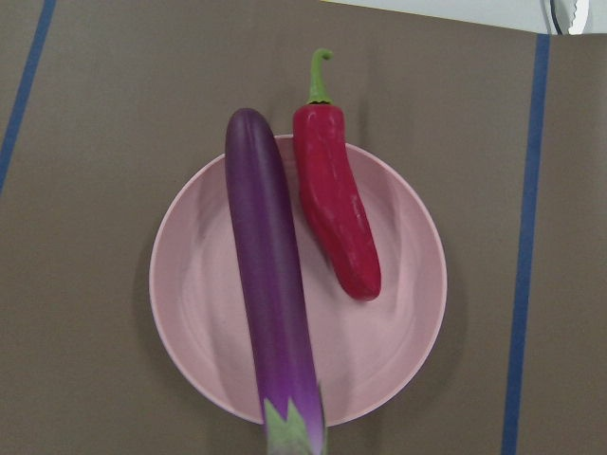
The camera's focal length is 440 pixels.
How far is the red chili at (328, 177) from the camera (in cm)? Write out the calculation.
Actual span ≈ 3.8 cm
Edges: (299, 185), (352, 172)
Apparent span = √((352 - 299)² + (185 - 172)²) = 55 px
Distance from the camera = focal length · actual span / apparent span = 440 · 3.8 / 55 = 30.4 cm
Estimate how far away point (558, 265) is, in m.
0.330
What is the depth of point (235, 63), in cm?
36.8
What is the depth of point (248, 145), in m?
0.289
